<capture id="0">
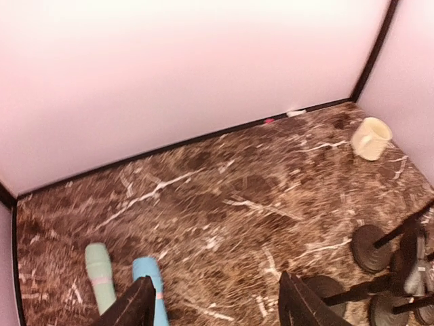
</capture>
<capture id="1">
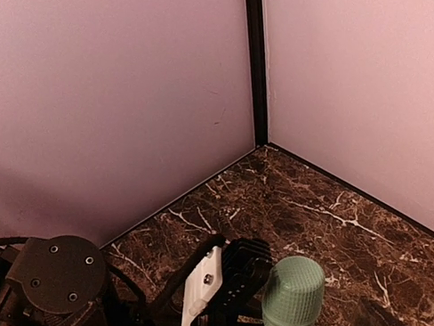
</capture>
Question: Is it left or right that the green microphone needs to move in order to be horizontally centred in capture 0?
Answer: right

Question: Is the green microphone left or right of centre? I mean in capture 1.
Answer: right

